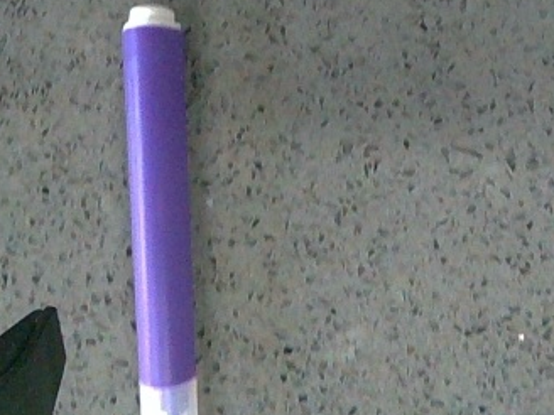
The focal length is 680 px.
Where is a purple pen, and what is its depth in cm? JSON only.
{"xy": [152, 36], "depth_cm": 17.0}
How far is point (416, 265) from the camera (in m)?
0.181
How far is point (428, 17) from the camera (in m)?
0.179
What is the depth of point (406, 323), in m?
0.181
